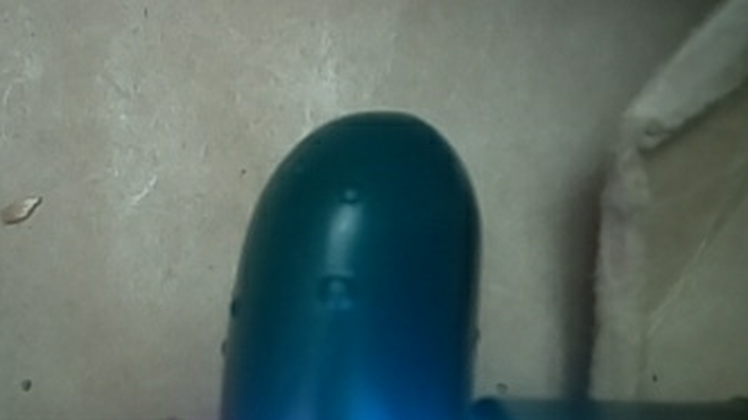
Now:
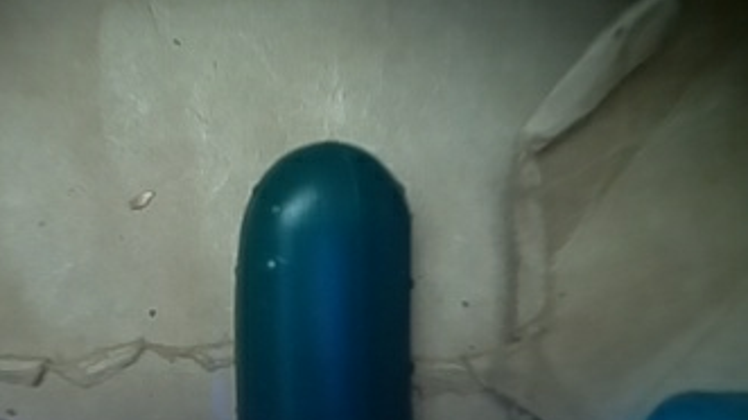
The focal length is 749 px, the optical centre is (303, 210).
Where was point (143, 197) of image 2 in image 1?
[23, 206]
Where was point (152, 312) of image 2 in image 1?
[26, 385]
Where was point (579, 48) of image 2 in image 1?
[675, 23]
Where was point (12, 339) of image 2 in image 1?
out of view
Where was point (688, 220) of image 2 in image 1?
out of view
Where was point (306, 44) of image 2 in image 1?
out of view
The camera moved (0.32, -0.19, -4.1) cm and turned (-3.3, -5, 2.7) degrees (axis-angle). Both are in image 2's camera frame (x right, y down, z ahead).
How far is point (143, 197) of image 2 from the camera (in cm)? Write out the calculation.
Same point in image 1: (23, 206)
Lens distortion: small
With the camera's turn undone = (23, 206) rotated by (3.3, 5, -2.7) degrees = (94, 175)
Disparity in x = 94 - 143 = -49 px
Pixels from centre = 94 - 303 = -209 px
Depth = (focal length · move right - pixels from centre · move ahead) / disparity = (749 · 0.32 - (-209) · (-4.1)) / (-49) = (239.68 - 856.9) / (-49) = -617.22 / (-49) = 12.6 cm
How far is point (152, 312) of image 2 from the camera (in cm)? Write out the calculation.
Same point in image 1: (26, 385)
Lens distortion: small
With the camera's turn undone = (26, 385) rotated by (3.3, 5, -2.7) degrees = (108, 347)
Disparity in x = 108 - 152 = -44 px
Pixels from centre = 108 - 303 = -195 px
Depth = (focal length · move right - pixels from centre · move ahead) / disparity = (749 · 0.32 - (-195) · (-4.1)) / (-44) = (239.68 - 799.5) / (-44) = -559.82 / (-44) = 12.7 cm
